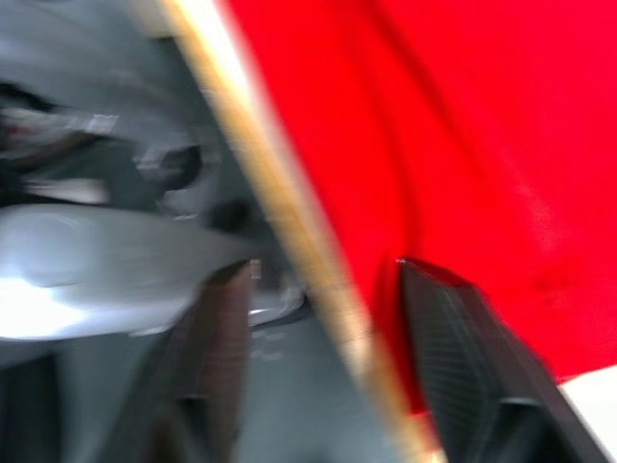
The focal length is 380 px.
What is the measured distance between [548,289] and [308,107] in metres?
0.082

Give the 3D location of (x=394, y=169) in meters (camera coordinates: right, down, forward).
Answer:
(0.023, -0.016, 0.102)

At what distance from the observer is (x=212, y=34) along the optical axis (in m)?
0.119

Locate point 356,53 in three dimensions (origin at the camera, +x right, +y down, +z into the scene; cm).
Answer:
(1.4, -5.1, 10.8)

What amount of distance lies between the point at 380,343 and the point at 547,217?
0.057 metres

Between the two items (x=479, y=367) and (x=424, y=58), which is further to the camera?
(x=424, y=58)

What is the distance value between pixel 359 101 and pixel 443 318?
63mm

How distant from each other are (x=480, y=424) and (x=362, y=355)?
0.036 meters

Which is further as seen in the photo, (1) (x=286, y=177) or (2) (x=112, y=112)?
(2) (x=112, y=112)

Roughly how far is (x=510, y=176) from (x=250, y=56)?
0.083 meters

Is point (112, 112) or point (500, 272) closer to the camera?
point (500, 272)

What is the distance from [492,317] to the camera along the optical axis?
0.229 feet

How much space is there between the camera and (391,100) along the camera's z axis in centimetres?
10.6

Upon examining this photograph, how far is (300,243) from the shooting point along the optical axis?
0.344 feet

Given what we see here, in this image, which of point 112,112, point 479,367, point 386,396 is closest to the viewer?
point 479,367

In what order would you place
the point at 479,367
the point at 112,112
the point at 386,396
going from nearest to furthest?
1. the point at 479,367
2. the point at 386,396
3. the point at 112,112

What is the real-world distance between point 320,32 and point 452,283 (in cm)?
8.2

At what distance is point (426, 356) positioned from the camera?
84 millimetres

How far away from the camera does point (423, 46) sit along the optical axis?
0.109 meters

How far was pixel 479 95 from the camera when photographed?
106 millimetres

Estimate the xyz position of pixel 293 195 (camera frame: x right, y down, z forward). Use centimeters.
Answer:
(-0.4, -0.9, 10.6)

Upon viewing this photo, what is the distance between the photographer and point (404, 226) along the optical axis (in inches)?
3.92

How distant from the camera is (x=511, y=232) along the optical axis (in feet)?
0.331
